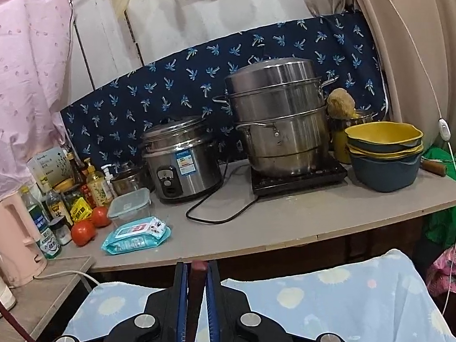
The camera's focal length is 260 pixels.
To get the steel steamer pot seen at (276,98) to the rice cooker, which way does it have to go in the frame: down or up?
down
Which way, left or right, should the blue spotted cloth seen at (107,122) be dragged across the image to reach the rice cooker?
right
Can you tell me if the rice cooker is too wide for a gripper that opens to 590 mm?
no
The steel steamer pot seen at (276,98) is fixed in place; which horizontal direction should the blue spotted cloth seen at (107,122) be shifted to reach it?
right
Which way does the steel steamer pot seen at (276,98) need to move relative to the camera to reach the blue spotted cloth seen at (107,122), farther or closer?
farther
